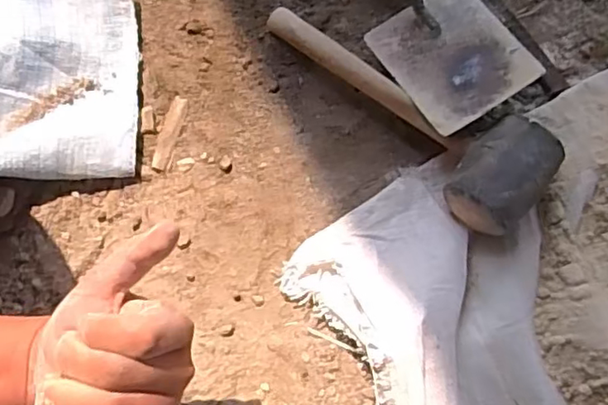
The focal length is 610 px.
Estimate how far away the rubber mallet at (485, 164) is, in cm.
54.6
